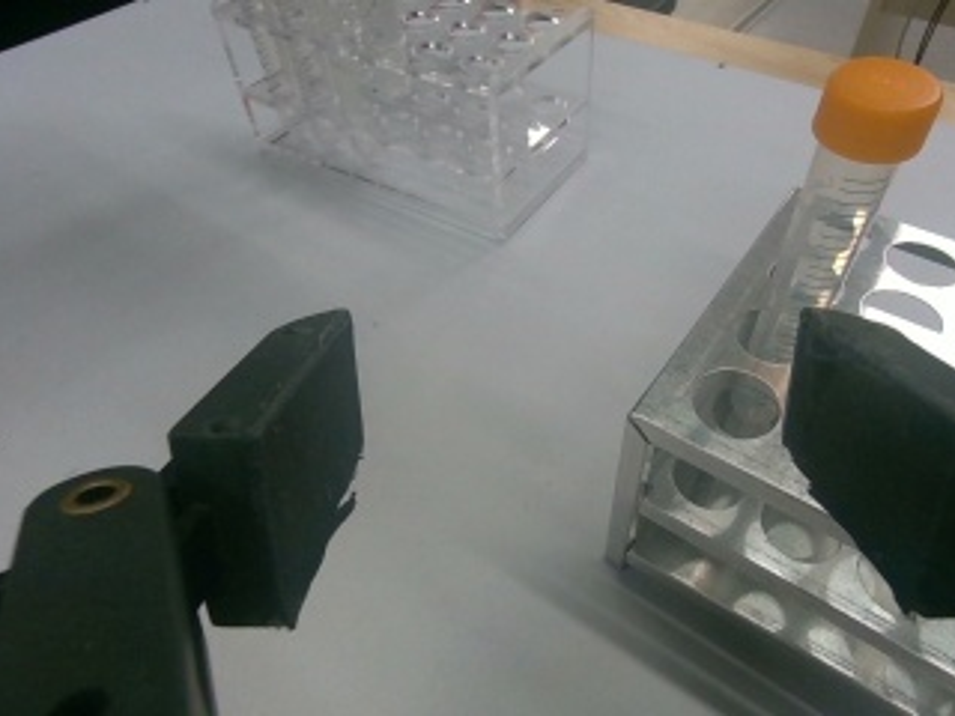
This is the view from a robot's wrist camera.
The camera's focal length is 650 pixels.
Input: depth from camera for the orange cap
Use a full sentence.
Output: Relative to the camera, the orange cap sits at a depth of 119 mm.
Input: For my lab report, what is the width of the orange cap? Use a full sentence.
Output: The width of the orange cap is 19 mm.
